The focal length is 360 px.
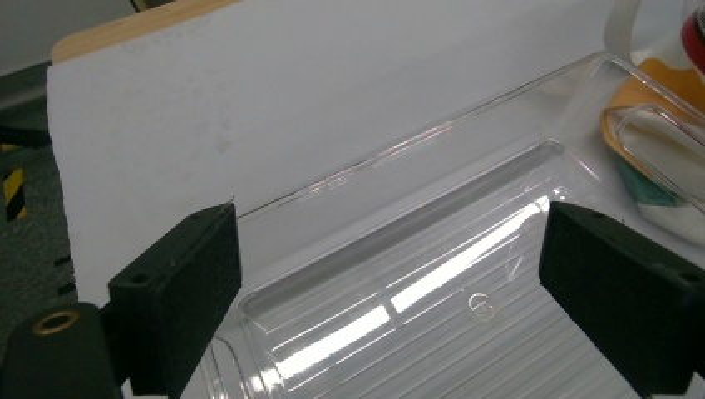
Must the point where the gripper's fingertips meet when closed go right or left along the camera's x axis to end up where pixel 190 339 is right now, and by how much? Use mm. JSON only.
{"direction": "left", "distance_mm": 42}

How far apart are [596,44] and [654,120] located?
14.2 cm

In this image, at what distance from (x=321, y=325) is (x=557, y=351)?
131 millimetres

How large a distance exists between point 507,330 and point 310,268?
120mm

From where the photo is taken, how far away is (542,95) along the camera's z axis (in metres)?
0.295

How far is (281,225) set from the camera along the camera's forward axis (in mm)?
243

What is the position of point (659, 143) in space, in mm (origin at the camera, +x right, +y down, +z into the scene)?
(189, -35, 221)

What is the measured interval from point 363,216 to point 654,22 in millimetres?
286

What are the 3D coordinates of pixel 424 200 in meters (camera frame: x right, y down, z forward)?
(0.049, 0.000, 0.247)

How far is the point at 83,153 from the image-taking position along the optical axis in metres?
0.285

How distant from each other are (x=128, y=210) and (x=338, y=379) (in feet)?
0.614

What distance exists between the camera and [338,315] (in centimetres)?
21.1

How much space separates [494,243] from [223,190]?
0.190 m

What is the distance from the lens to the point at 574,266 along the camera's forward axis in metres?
0.082

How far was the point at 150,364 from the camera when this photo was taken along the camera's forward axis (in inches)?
2.53

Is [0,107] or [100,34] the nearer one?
[100,34]

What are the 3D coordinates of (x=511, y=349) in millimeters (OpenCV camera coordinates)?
(87, 82, 197)

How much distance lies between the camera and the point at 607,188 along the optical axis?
245 mm

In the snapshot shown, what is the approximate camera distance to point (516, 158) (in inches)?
10.30

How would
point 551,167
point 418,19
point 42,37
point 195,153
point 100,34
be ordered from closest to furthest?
point 551,167
point 195,153
point 418,19
point 100,34
point 42,37

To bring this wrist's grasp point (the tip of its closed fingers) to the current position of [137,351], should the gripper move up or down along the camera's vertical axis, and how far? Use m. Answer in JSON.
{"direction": "down", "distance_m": 0.020}

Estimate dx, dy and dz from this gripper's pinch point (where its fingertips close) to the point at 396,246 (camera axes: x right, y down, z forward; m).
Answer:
(0.018, 0.023, 0.117)

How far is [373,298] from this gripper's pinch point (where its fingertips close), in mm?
114

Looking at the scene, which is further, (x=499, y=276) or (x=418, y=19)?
(x=418, y=19)

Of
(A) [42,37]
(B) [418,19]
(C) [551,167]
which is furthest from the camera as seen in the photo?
(A) [42,37]

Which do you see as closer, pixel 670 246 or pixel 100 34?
pixel 670 246

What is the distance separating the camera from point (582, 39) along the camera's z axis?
32.8 centimetres
